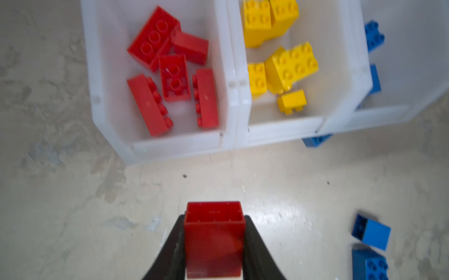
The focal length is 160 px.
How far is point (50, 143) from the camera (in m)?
0.191
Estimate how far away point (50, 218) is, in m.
0.187
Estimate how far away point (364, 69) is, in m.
0.148
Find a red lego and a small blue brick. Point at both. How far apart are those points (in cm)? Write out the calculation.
Red lego: at (152, 44), depth ~ 18.7 cm
Small blue brick: at (374, 38), depth ~ 19.3 cm
Offset across the image ~ 27.1 cm
Depth offset = 19.3 - 18.7 = 0.6 cm
Total distance = sqrt(offset across the image**2 + depth offset**2) = sqrt(27.1**2 + 0.6**2) = 27.1 cm
